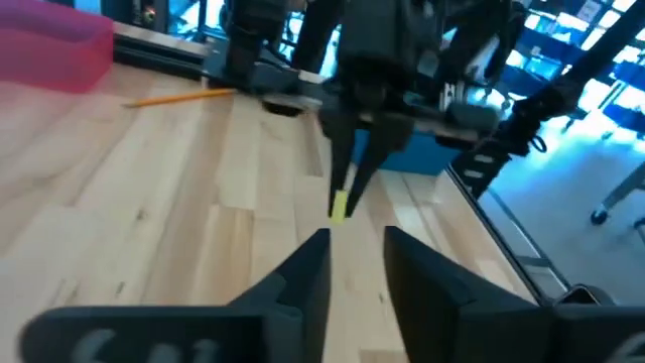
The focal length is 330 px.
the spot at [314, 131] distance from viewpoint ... 0.53 metres
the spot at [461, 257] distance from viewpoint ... 0.39 metres
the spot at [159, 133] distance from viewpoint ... 0.40 metres
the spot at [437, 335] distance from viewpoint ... 0.07 metres
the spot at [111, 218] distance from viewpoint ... 0.28 metres
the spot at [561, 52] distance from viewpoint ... 3.72 metres
